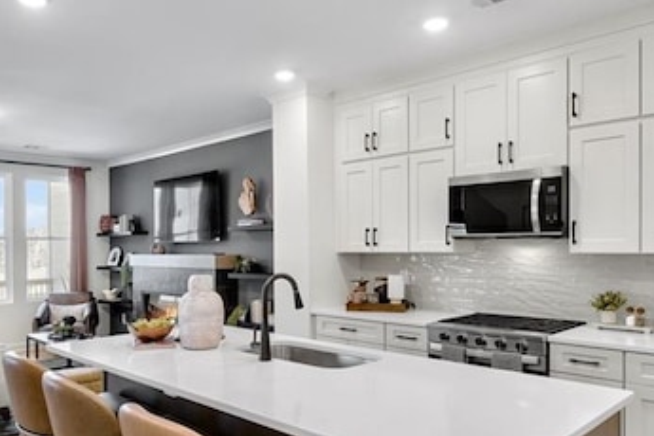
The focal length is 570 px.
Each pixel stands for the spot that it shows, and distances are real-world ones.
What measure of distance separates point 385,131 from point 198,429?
2780mm

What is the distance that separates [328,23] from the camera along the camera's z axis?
3.39 meters

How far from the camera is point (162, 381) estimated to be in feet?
6.53

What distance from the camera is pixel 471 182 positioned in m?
3.87

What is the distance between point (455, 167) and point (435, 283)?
3.22ft

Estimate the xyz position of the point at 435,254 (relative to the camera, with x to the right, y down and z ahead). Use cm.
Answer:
(83, 30, 446)

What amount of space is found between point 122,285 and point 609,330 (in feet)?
21.6

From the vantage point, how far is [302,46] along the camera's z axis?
12.3 feet

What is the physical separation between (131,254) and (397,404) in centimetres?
666

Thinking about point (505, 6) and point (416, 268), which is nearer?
point (505, 6)

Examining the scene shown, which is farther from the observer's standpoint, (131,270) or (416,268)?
(131,270)

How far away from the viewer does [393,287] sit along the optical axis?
4.45 m

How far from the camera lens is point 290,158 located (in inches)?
187

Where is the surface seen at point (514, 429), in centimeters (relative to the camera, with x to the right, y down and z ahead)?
(48, 55, 148)

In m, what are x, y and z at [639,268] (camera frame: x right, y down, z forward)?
(1.87, 0.31, 3.51)

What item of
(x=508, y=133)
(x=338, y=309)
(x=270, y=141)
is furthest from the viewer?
(x=270, y=141)

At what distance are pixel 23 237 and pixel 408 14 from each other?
654cm

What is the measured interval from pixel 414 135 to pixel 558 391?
265 cm

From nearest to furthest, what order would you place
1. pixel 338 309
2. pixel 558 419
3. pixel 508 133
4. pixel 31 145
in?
pixel 558 419 < pixel 508 133 < pixel 338 309 < pixel 31 145

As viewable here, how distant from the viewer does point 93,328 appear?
7435 mm

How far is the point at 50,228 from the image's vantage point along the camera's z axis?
8.00 meters

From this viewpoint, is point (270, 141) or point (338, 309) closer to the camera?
point (338, 309)

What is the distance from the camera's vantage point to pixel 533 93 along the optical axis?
12.0 ft
